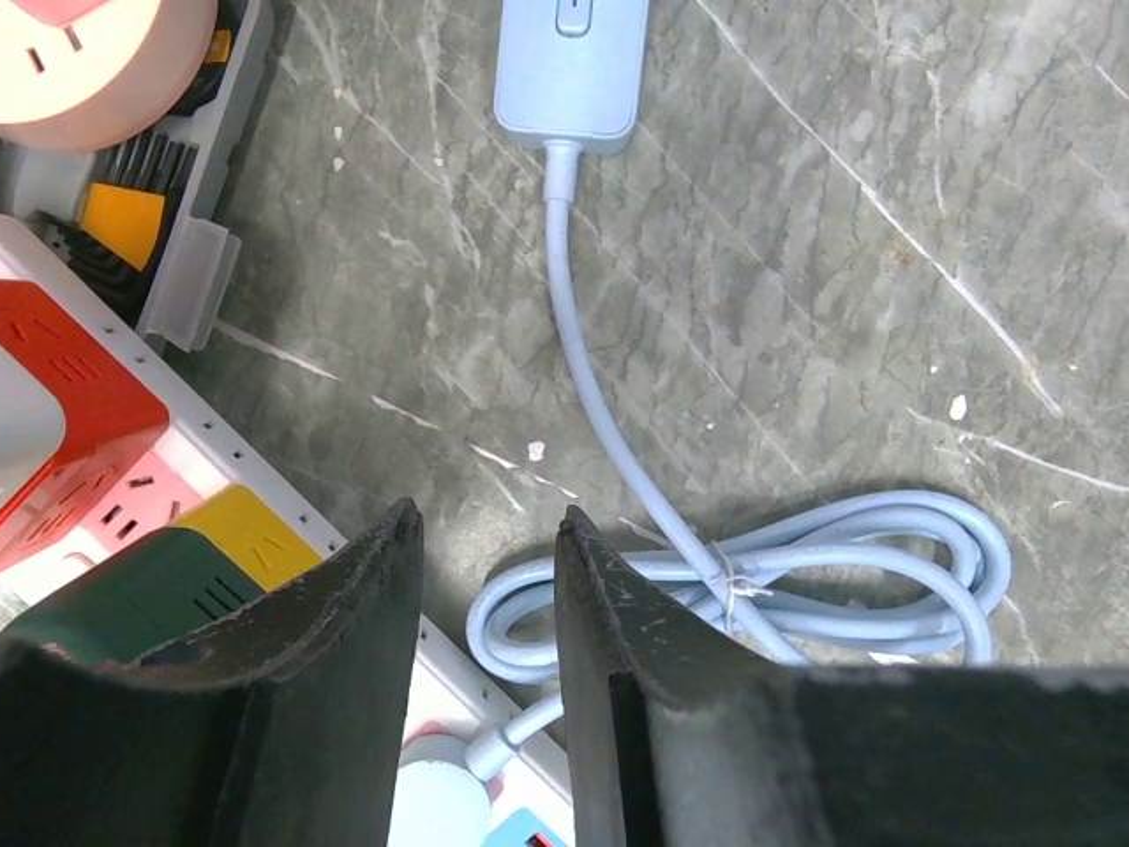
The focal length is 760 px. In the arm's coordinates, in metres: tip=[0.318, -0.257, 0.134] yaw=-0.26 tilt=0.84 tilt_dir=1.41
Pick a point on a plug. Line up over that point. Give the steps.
Plug: pixel (570, 52)
Going straight down, the gripper lands at: (540, 460)
Error right in the image ≈ 0.011 m
Error up in the image ≈ 0.127 m
Image right, in the arm's axes = (cos(yaw), sin(yaw)) = (cos(-0.26), sin(-0.26)) = (0.966, -0.257)
Image up, in the arm's axes = (-sin(yaw), cos(yaw)) = (0.257, 0.966)
Move = error right * image right + error up * image up = 0.011 * (0.966, -0.257) + 0.127 * (0.257, 0.966) = (0.043, 0.120) m
Target = tip + move = (0.318, -0.257) + (0.043, 0.120) = (0.361, -0.137) m
Length of the move = sqrt(0.043^2 + 0.120^2) = 0.127 m
Lined up before moving (within 0.02 m)? 0.127 >= 0.02, so no
